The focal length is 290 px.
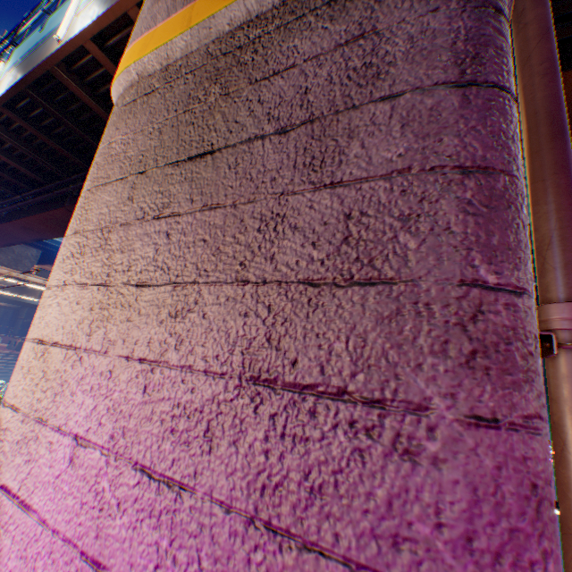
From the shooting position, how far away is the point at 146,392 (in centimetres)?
130

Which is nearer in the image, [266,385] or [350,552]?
[350,552]

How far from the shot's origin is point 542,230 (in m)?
1.50

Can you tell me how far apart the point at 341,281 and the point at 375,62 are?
1.02 m

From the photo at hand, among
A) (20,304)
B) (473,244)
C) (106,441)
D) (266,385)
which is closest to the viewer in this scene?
(473,244)

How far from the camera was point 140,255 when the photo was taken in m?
1.65

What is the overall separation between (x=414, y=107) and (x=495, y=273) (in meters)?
0.71

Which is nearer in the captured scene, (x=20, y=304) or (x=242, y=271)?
(x=242, y=271)

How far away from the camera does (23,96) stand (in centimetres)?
939

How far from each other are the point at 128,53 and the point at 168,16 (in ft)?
1.76

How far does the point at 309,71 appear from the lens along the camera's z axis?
145cm

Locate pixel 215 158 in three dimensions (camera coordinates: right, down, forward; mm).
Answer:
(-391, -711, 1596)

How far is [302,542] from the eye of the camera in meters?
0.83

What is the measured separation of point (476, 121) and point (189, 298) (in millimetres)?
1357

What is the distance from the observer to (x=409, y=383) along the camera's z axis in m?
0.84

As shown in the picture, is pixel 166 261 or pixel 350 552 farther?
pixel 166 261

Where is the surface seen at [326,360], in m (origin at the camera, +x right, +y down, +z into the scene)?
(0.14, 0.25, 0.96)

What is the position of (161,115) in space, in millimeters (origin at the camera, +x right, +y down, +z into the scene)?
(-895, -1222, 2053)

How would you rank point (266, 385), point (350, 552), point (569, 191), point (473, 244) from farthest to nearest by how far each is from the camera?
point (569, 191), point (266, 385), point (473, 244), point (350, 552)

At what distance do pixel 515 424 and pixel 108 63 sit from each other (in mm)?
10405

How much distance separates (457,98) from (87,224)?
7.63 ft

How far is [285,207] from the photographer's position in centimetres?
125

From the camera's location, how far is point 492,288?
34.0 inches
